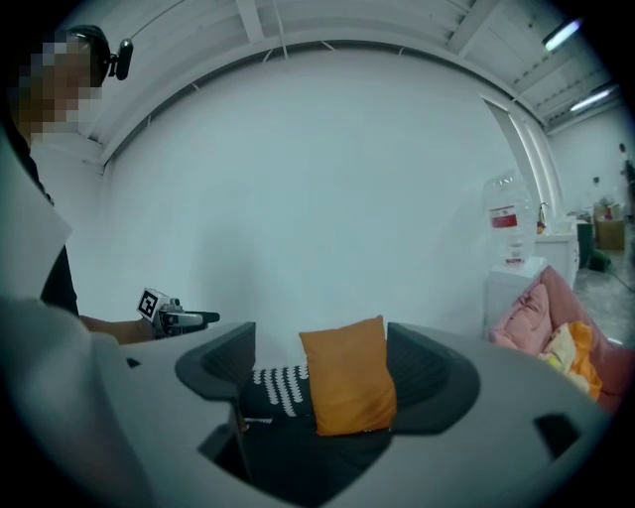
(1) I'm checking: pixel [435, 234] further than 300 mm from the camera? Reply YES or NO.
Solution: YES.
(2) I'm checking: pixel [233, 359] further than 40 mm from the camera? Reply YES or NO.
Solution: YES.
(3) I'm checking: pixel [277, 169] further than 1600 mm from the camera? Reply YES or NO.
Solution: NO.
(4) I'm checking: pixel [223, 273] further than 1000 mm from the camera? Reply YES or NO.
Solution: NO.
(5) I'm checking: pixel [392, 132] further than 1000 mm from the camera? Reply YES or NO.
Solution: NO.
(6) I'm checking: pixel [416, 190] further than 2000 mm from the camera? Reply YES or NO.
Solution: NO.
